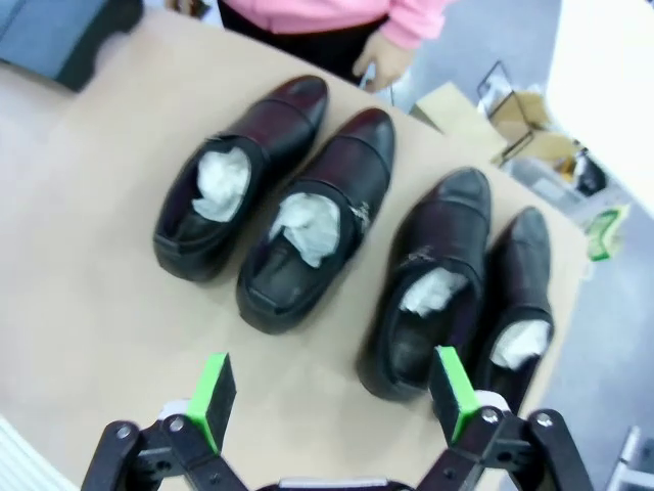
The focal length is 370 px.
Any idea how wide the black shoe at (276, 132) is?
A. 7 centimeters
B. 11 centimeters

A. 7 centimeters

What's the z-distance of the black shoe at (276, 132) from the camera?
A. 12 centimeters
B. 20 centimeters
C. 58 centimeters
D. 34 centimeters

D. 34 centimeters

